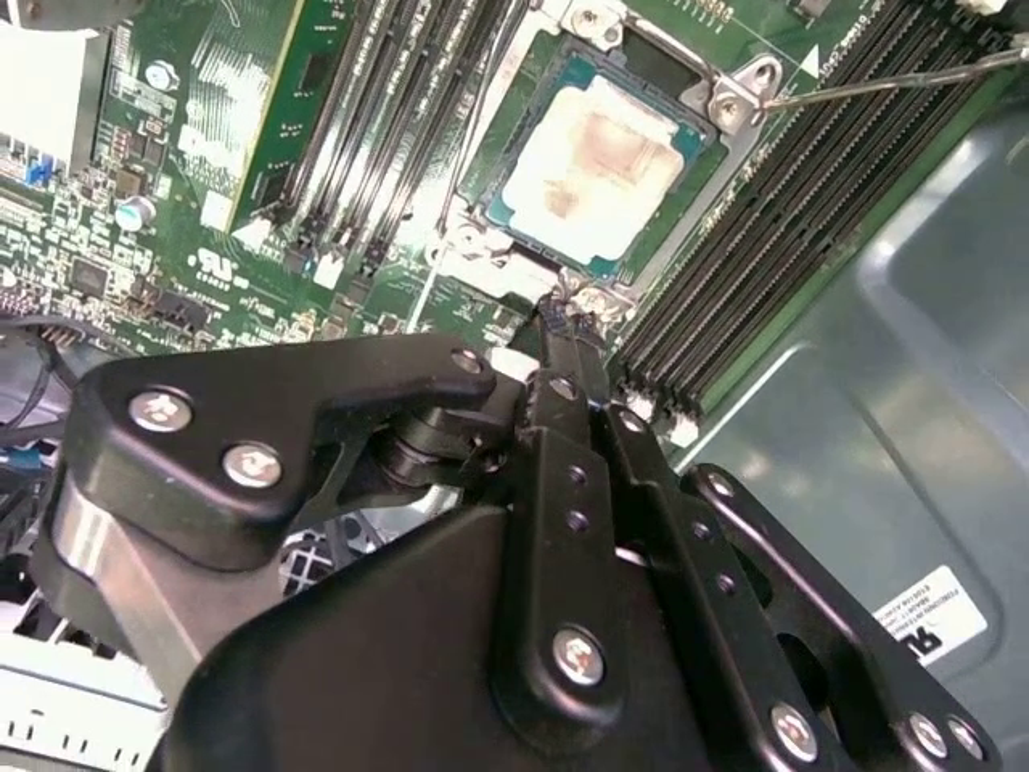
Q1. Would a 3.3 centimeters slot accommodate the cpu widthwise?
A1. No

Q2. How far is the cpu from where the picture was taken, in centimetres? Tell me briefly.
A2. Looks like 18.3 centimeters.

